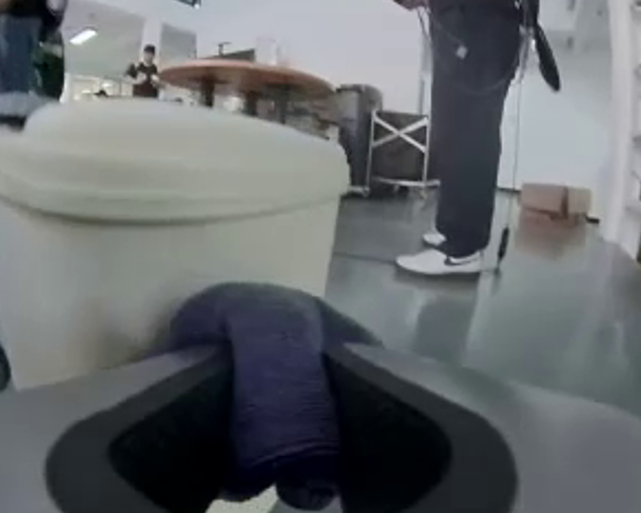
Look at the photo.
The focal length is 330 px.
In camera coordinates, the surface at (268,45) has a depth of 3.62 m.
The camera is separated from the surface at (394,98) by 3.34 m.
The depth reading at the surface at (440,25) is 0.95 m.
